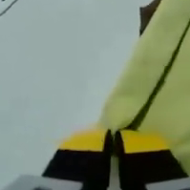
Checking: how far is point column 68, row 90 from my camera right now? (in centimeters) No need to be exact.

17

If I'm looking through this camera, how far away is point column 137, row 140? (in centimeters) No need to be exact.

10

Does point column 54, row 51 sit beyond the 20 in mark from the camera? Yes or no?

No.

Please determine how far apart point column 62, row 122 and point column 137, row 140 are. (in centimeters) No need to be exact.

7

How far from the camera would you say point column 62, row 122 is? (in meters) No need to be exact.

0.15

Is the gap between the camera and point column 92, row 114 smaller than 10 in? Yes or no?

Yes.

